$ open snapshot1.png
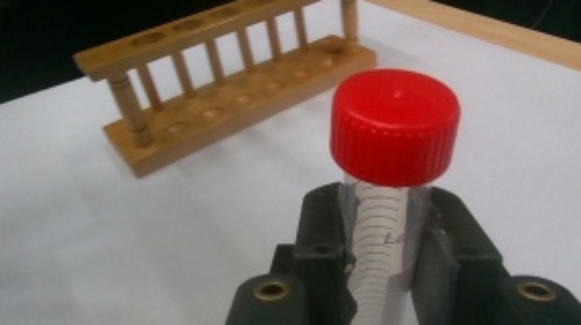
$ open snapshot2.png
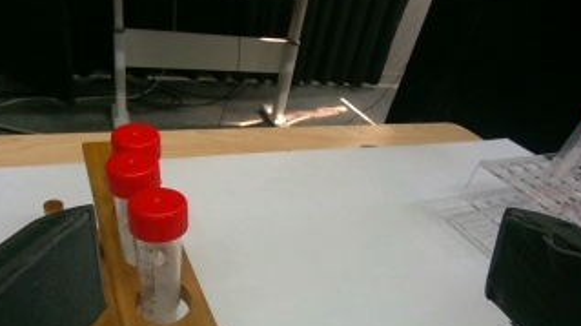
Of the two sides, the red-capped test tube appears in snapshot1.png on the right.
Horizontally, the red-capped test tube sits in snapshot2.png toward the left.
